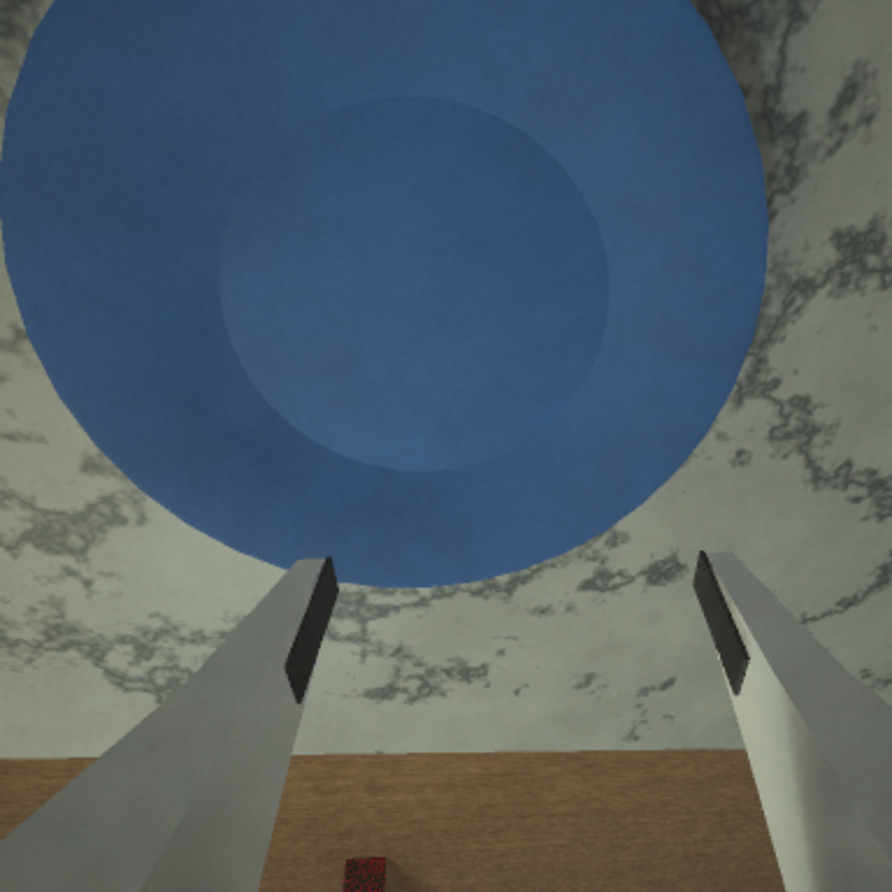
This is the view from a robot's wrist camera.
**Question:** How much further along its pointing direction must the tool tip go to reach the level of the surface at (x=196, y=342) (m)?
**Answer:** Estimated 0.126 m.

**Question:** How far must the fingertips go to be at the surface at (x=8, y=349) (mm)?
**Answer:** Close to 225 mm.

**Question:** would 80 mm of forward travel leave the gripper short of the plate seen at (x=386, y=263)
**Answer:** Yes

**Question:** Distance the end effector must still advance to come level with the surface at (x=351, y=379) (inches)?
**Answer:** About 5.4 in along the axis.

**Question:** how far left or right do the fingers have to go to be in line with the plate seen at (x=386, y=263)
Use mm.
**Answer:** Roughly 46 mm to the left for the plate seen at (x=386, y=263).

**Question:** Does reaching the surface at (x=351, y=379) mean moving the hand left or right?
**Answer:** Left!

